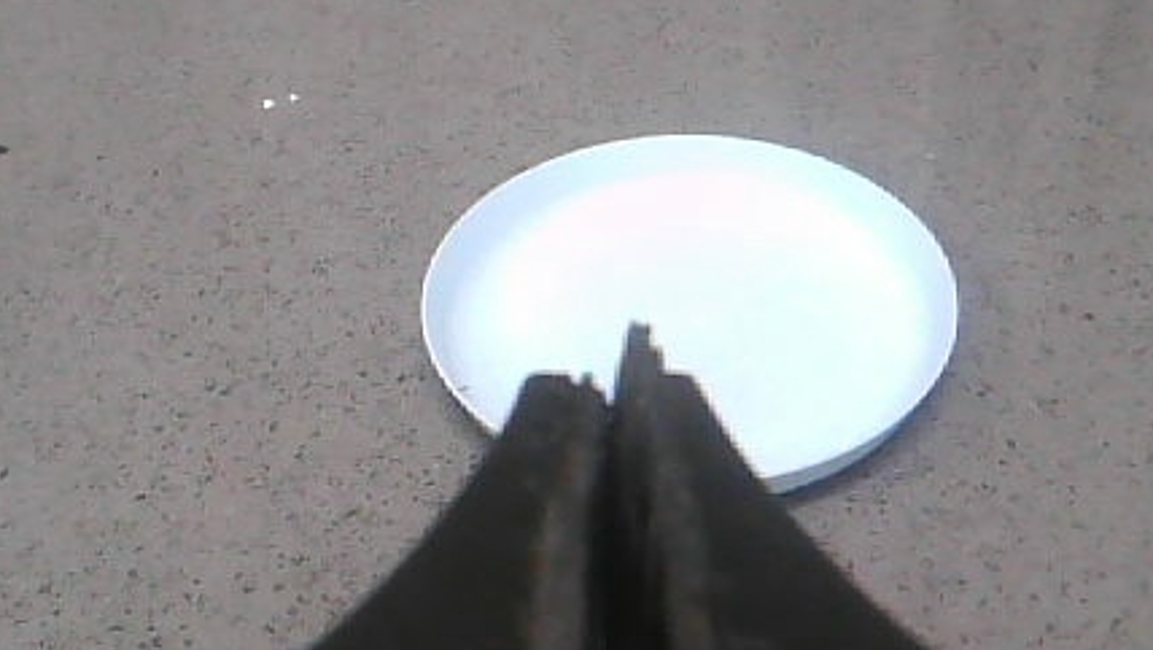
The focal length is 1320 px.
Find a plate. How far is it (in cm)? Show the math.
Pixel: (785, 281)
Edge pixels: (440, 247), (946, 353)
Span in pixels = √((946 - 440)² + (353 - 247)²) = 517 px
True span ≈ 18.3 cm
Distance = focal length · true span / span in pixels = 1320 · 18.3 / 517 = 46.7 cm
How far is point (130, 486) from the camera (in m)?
0.422
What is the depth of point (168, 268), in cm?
51.5
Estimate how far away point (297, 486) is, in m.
0.419
